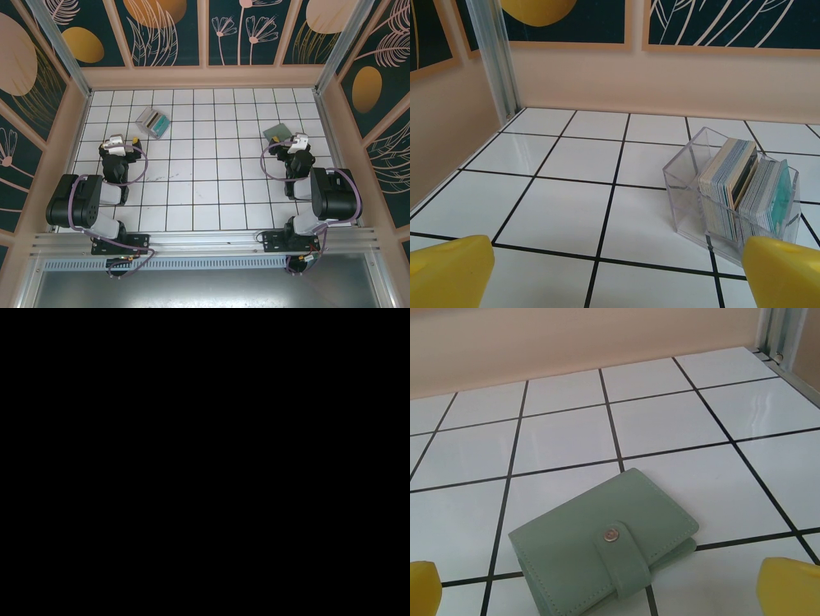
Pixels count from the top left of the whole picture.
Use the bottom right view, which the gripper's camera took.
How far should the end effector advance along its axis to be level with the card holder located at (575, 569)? Approximately 7.9 cm.
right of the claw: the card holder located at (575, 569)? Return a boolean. False
